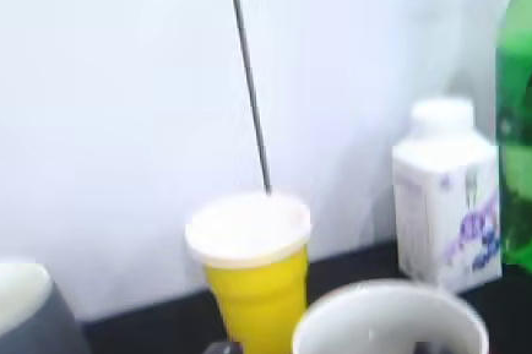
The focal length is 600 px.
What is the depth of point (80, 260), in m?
0.412
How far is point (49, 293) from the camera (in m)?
0.314
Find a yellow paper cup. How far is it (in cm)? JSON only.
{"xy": [249, 238], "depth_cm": 37.5}
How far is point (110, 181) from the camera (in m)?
0.396
